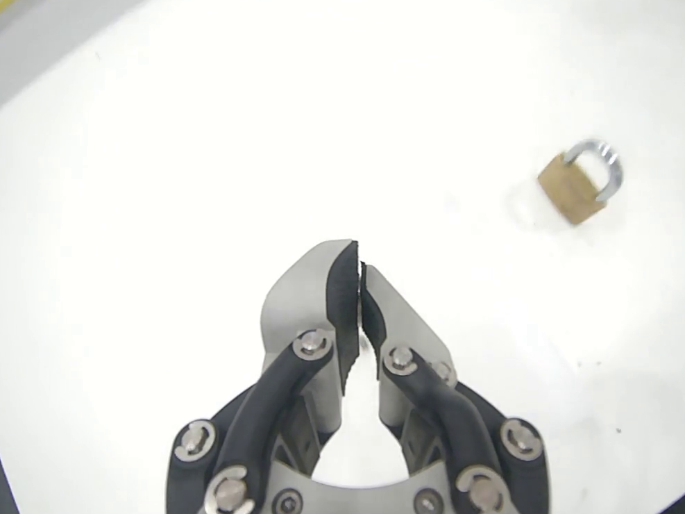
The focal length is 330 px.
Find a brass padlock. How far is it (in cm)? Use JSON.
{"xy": [564, 183], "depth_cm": 21.4}
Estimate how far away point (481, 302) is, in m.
0.229
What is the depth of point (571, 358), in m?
0.218
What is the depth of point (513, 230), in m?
0.236
